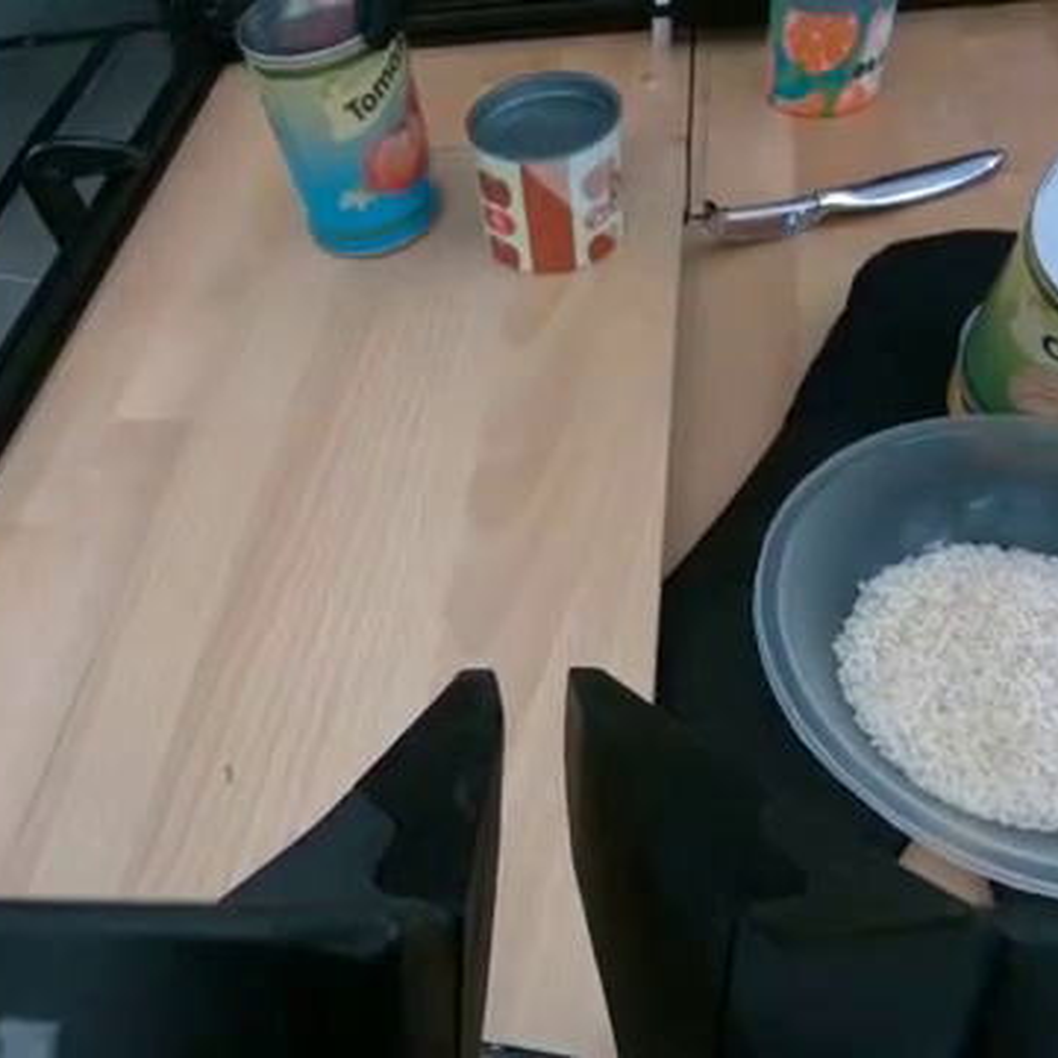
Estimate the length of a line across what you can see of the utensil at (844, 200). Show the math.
True size ≈ 15.0 cm
Opposite edges: (702, 228), (994, 172)
Apparent size = √((994 - 702)² + (228 - 172)²) = 297 px
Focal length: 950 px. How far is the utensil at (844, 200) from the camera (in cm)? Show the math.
Depth = focal length · true size / apparent size = 950 · 15.0 / 297 = 48.0 cm
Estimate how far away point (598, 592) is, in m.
0.322
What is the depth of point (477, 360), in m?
0.399
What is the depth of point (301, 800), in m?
0.298
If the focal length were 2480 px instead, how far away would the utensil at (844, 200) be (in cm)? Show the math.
Depth = focal length · true size / apparent size = 2480 · 15.0 / 297 = 125.3 cm
